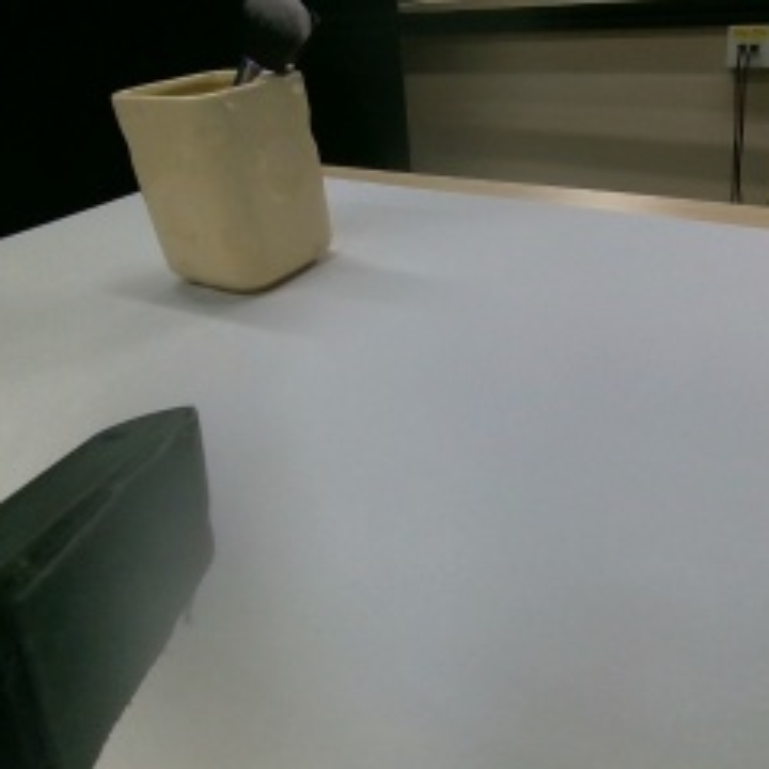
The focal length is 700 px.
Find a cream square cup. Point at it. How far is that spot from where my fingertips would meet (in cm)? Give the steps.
Where the fingertips would meet: pixel (538, 424), depth ≈ 11.2 cm
Cream square cup: pixel (229, 155), depth ≈ 35.5 cm
Ahead = object depth − fingertip depth = 35.5 − 11.2 = 24.3 cm
Right of the fingertips ≈ -13.9 cm
Down from the fingertips ≈ -12.3 cm
Total distance = √(ahead² + right² + down²) = √(24.3² + (-13.9)² + (-12.3)²) = 30.6 cm
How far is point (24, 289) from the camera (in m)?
0.440
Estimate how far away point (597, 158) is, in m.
1.574
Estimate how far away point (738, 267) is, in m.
0.369
